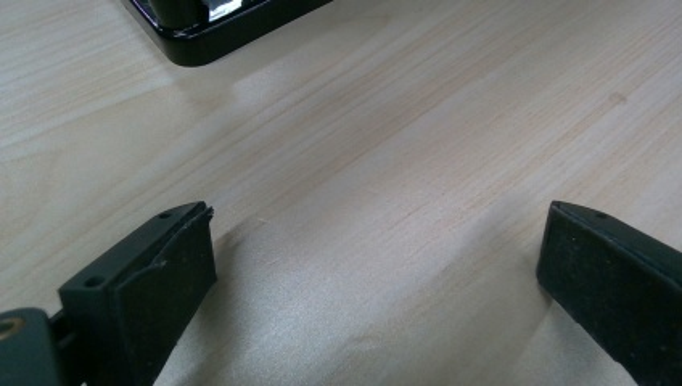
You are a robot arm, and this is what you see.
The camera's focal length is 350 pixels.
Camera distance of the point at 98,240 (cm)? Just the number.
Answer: 10.2
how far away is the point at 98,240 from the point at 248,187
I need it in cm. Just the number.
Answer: 4.6
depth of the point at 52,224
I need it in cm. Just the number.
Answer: 10.4
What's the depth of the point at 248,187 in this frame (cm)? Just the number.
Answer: 11.0
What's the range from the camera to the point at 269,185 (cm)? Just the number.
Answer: 11.1
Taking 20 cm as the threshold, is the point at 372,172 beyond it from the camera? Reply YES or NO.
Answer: NO.
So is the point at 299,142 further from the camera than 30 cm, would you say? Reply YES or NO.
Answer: NO.
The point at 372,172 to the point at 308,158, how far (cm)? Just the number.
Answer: 2.2
